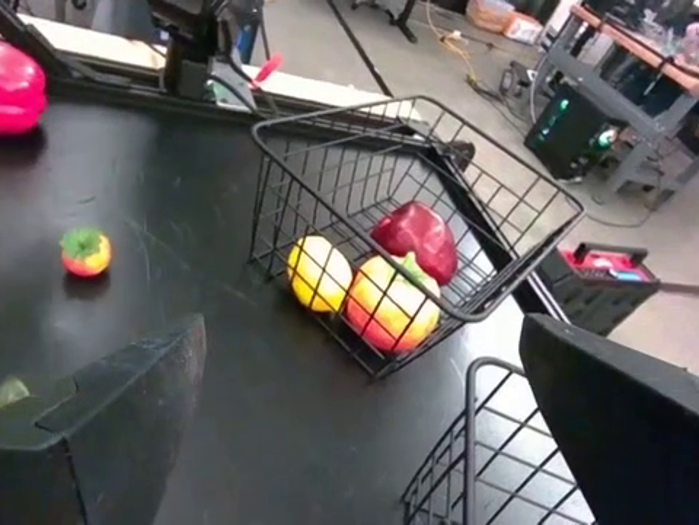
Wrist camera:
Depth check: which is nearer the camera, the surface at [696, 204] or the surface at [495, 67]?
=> The surface at [696, 204].
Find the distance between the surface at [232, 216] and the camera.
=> Approximately 469 millimetres.
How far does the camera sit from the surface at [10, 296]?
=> Approximately 320 millimetres.
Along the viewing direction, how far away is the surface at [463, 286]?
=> Approximately 530 millimetres.
